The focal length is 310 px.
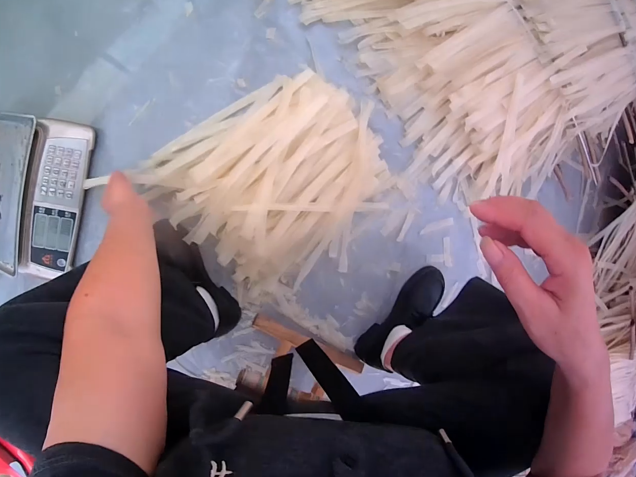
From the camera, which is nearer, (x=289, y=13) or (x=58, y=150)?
(x=58, y=150)

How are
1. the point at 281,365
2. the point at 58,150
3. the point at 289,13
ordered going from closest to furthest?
the point at 281,365, the point at 58,150, the point at 289,13

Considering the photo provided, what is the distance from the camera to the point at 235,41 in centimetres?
51.1

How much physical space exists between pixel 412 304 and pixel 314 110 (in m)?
0.42

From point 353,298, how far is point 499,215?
0.48 meters

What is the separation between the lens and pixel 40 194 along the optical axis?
427 mm

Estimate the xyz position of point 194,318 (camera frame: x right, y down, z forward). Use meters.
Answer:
(-0.191, 0.125, 0.449)

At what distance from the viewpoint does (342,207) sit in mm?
560

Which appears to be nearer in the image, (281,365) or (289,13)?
(281,365)

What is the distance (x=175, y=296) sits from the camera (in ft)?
1.40

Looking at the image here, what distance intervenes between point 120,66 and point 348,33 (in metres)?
0.47

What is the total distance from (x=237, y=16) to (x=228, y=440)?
67.3 cm

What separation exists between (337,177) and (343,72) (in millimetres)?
226

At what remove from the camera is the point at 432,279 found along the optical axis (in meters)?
0.65

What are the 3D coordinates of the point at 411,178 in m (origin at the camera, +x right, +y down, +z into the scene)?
(0.192, -0.120, 0.613)

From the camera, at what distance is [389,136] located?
606mm

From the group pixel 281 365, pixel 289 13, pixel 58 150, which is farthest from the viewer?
pixel 289 13

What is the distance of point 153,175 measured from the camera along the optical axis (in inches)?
18.85

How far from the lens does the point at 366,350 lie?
2.031 ft

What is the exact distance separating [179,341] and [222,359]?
240mm

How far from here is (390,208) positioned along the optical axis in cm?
61.7

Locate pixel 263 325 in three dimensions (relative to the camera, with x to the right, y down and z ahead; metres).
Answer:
(-0.106, 0.173, 0.600)
